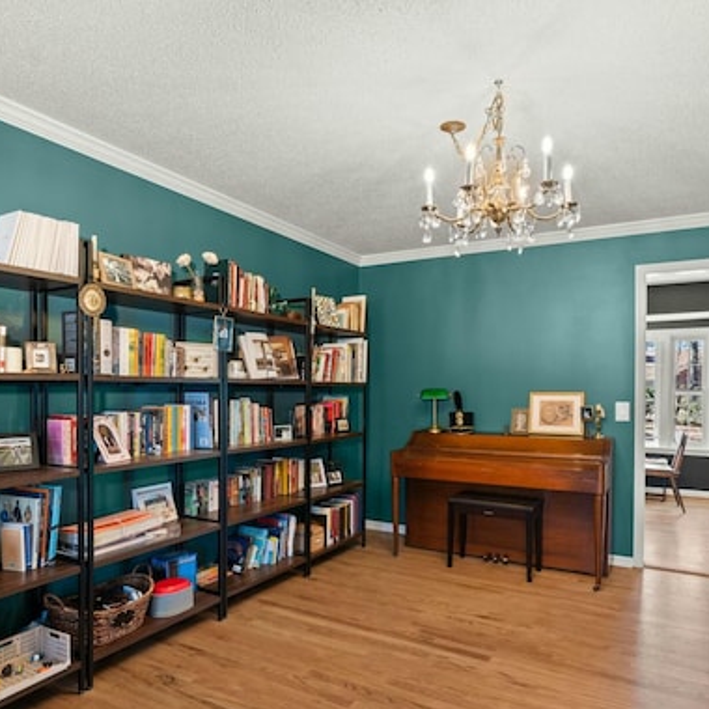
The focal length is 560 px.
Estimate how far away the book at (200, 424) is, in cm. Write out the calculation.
Endpoints: (199, 391), (204, 449)
Actual size ≈ 32.6 cm
Size in pixels = √((204 − 199)² + (449 − 391)²) = 58 px
Distance = focal length × actual size / size in pixels = 560 × 32.6 / 58 = 314.8 cm
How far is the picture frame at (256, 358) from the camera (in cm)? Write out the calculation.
Endpoints: (250, 332), (262, 379)
Actual size ≈ 30.7 cm
Size in pixels = √((262 − 250)² + (379 − 332)²) = 49 px
Distance = focal length × actual size / size in pixels = 560 × 30.7 / 49 = 350.9 cm
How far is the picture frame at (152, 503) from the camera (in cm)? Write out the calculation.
Endpoints: (131, 502), (175, 502)
Actual size ≈ 23.9 cm
Size in pixels = 175 − 131 = 44 px
Distance = focal length × actual size / size in pixels = 560 × 23.9 / 44 = 304.2 cm
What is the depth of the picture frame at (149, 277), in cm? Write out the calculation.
Endpoints: (130, 274), (172, 274)
Actual size ≈ 20.7 cm
Size in pixels = 172 − 130 = 42 px
Distance = focal length × actual size / size in pixels = 560 × 20.7 / 42 = 276.0 cm
